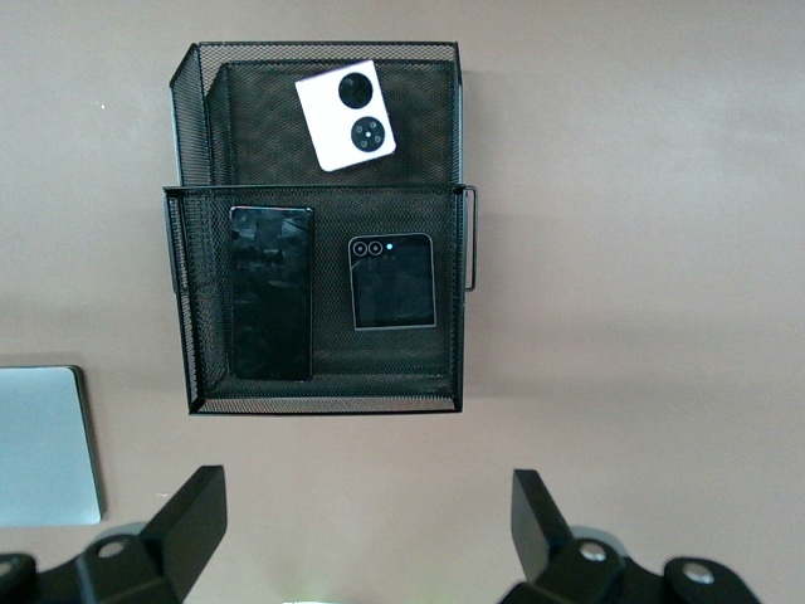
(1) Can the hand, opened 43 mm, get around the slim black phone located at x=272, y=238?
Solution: no
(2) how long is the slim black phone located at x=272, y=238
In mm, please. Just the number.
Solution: 161
